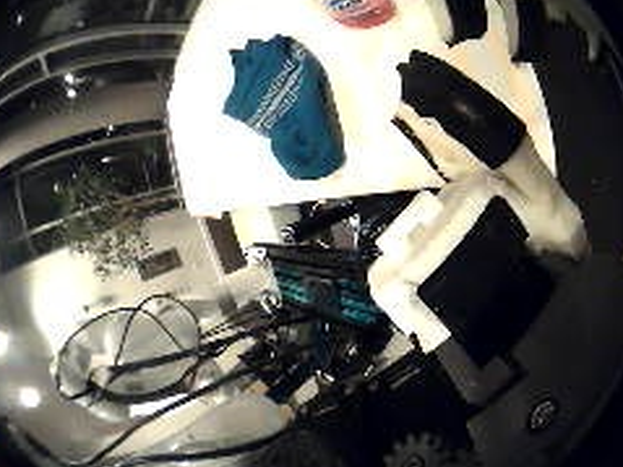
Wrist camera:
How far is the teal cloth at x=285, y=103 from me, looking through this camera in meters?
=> 0.361 m
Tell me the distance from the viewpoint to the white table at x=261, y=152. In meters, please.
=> 0.512 m
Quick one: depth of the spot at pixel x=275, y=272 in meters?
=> 0.550 m
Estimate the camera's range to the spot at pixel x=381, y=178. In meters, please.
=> 0.321 m
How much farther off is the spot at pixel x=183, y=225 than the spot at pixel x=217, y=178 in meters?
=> 2.160 m
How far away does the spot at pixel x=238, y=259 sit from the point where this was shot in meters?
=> 3.338 m
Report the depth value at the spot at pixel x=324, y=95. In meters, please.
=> 0.307 m
